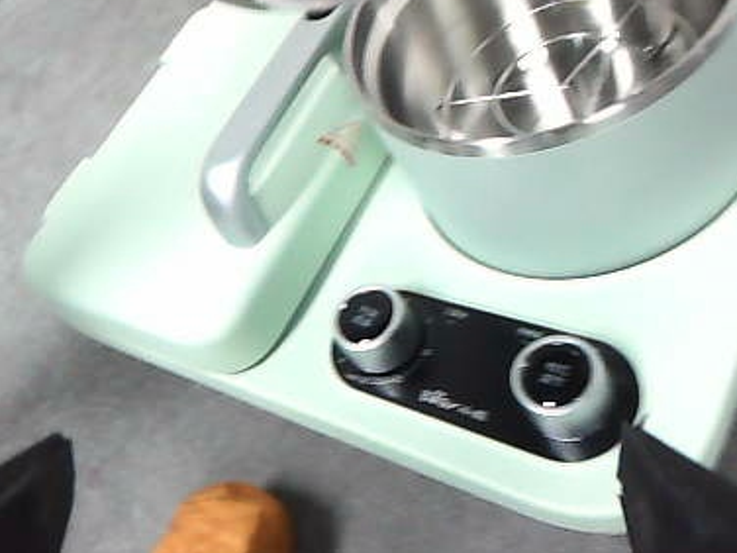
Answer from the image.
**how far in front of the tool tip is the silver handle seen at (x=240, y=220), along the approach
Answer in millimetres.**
267

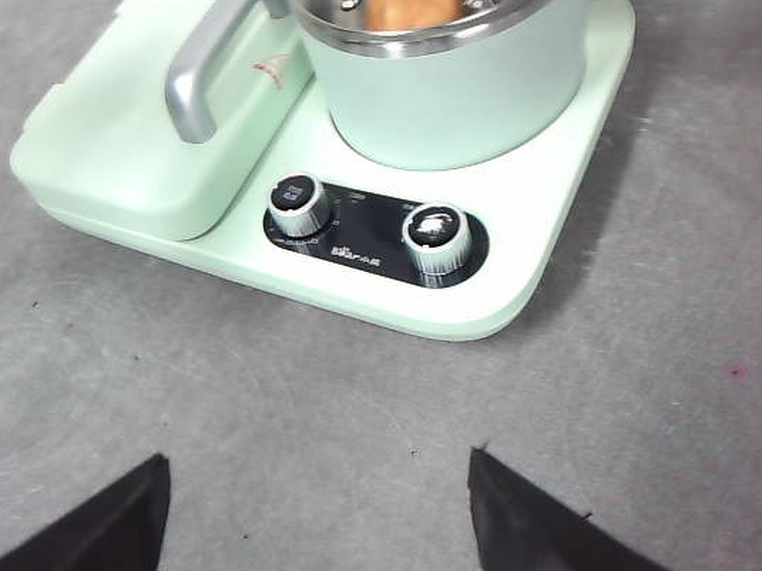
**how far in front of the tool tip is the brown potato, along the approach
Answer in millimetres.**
257

